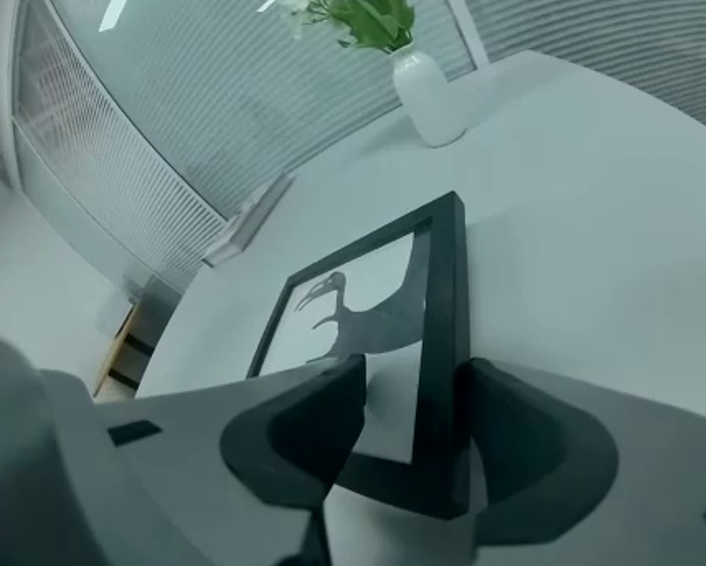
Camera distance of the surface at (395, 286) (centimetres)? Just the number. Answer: 14.0
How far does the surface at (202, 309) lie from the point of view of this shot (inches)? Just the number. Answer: 19.1
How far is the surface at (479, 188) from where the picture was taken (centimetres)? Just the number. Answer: 18.6
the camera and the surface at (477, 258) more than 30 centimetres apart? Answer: no
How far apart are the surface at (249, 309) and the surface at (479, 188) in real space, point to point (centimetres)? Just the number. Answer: 30.8
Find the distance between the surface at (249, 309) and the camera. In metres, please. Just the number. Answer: 0.334
